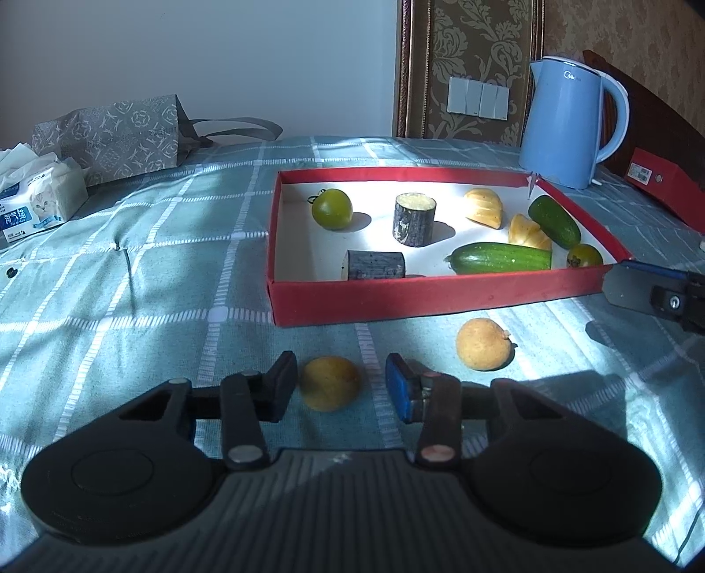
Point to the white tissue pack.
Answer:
(38, 205)

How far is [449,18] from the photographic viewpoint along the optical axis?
52.4 cm

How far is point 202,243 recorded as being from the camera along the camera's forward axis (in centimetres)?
26.4

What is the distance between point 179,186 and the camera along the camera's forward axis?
37.9cm

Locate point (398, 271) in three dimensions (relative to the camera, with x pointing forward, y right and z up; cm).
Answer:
(18.3, 3.2, 0.5)

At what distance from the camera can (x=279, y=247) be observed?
257 millimetres

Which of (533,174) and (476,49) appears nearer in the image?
(533,174)

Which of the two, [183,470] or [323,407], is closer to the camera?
[183,470]

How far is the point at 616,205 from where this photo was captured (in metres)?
0.42

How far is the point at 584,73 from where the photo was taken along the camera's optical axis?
0.35m

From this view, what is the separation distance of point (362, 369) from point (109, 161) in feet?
1.57

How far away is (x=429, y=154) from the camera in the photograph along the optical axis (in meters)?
0.51

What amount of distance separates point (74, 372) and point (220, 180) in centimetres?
31.2

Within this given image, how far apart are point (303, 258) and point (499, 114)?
0.71 metres

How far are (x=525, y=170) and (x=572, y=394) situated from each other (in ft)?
1.60

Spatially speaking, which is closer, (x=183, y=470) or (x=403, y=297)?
(x=183, y=470)

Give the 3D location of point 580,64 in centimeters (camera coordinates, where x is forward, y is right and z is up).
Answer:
(34.8, 39.9, 36.0)

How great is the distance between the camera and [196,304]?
0.653 ft
